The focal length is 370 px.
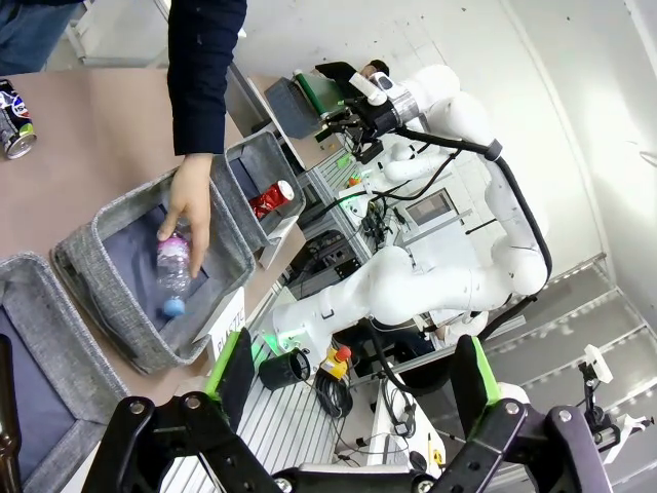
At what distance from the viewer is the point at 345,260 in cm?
230.2

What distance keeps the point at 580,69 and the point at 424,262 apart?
1922 mm

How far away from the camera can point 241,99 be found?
313.1cm

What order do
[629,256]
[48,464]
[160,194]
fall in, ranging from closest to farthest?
[48,464]
[160,194]
[629,256]

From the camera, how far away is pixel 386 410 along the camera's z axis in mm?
1126

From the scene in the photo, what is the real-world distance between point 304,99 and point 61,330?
173.0 cm

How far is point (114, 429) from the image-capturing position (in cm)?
8.2

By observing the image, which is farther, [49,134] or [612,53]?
[612,53]

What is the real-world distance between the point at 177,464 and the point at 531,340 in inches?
124.32

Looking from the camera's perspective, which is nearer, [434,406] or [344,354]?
[344,354]

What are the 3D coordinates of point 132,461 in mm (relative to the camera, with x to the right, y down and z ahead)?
(-50, 54, 76)

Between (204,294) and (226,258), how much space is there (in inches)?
3.02

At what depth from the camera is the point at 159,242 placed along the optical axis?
20.66 inches

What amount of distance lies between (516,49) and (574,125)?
807 mm

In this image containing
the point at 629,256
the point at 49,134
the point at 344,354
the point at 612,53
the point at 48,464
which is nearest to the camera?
the point at 48,464

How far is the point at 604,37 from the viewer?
1.585 m

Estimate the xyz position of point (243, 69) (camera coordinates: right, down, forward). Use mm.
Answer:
(-824, -1759, 3233)

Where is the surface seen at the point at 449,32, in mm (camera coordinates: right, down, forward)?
(995, -1824, 2612)

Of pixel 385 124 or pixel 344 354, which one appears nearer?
pixel 385 124

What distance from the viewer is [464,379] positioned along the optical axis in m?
0.120

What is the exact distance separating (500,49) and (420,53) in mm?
693

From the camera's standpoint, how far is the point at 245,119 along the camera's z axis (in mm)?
3018

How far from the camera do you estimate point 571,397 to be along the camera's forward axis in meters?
2.226
